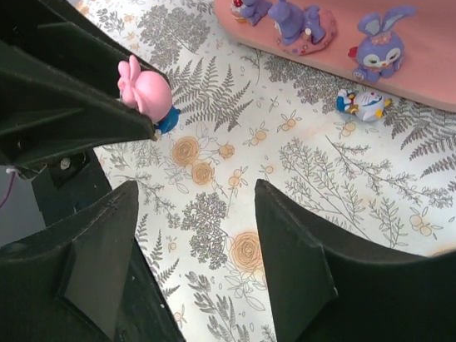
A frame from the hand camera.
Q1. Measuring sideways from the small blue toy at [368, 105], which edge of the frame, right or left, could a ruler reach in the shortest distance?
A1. Right

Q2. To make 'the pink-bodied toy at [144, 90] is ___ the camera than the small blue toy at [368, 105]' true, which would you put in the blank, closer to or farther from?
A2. Closer to

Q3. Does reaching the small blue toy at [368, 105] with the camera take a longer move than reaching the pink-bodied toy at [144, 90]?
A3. Yes

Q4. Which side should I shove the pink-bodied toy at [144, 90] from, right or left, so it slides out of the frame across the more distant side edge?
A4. Left

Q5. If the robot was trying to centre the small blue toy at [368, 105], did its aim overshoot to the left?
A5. Yes

